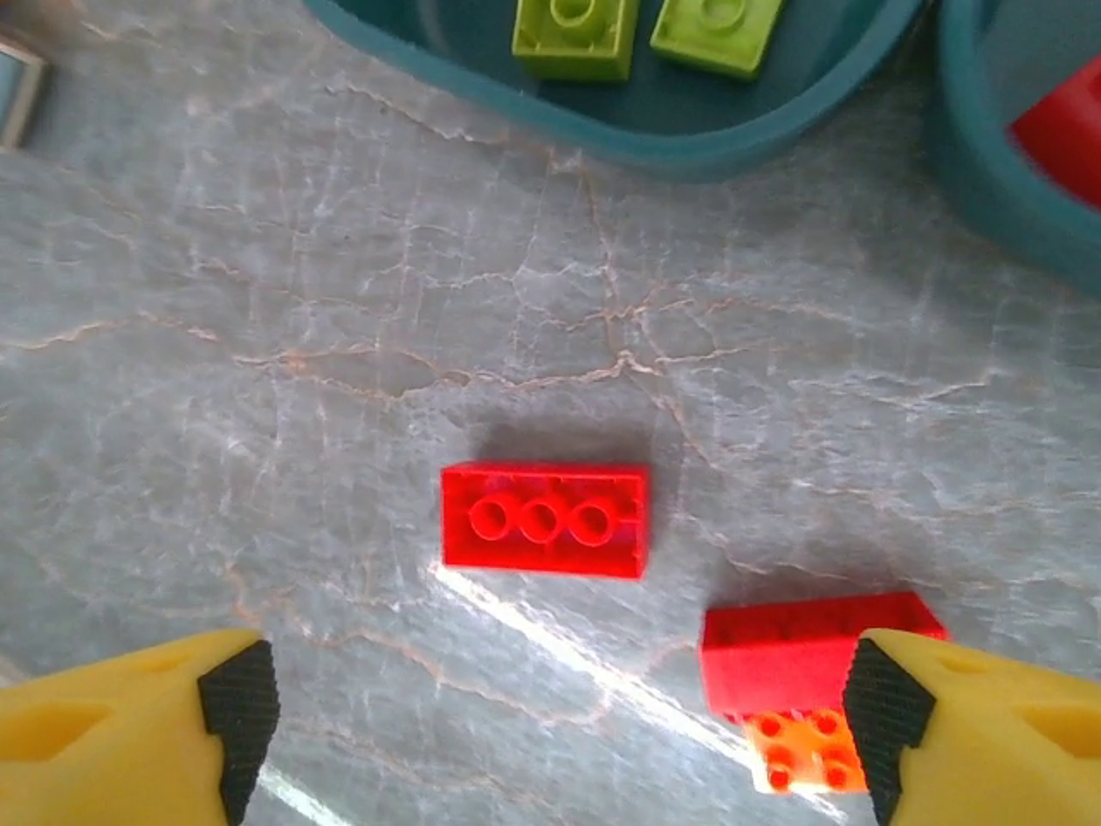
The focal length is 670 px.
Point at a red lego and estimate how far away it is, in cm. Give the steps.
Position in the image: (513, 517)
Endpoints: (443, 518), (648, 522)
Size in the image = sqrt((648 - 443)^2 + (522 - 518)^2) = 205 px
Physical size: about 6.4 cm
Distance from the camera = focal length * physical size / size in the image = 670 * 6.4 / 205 = 20.9 cm
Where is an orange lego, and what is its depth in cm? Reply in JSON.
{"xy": [809, 749], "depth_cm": 19.9}
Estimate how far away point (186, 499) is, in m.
0.266
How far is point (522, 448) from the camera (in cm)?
22.8
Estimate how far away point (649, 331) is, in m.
0.215
